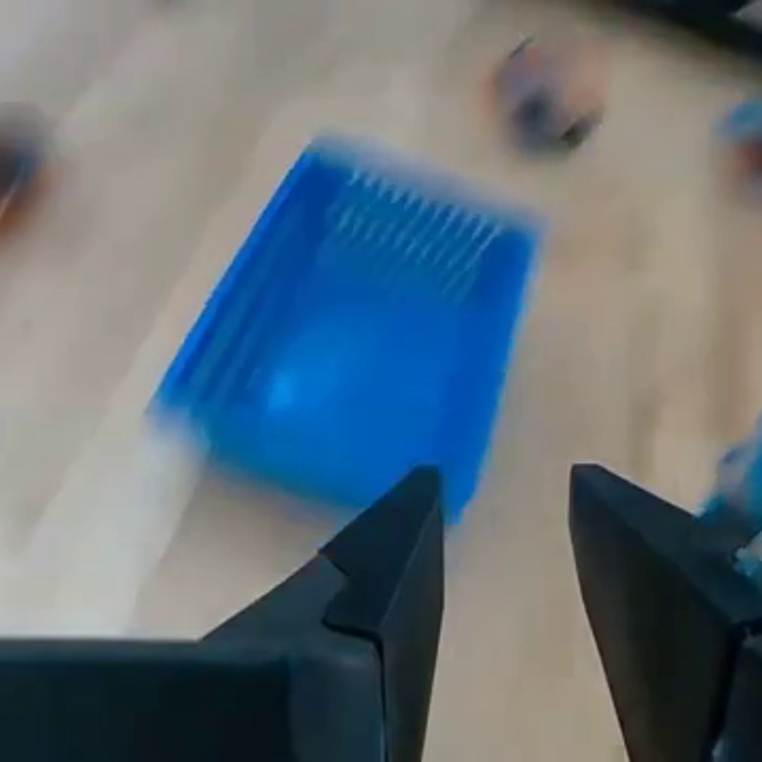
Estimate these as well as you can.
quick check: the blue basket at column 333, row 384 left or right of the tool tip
Left, no doubt.

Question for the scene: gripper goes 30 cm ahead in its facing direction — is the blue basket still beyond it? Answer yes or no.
No

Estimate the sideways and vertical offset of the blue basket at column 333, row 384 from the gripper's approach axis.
Shift 6.1 cm to the left and 4.9 cm down.

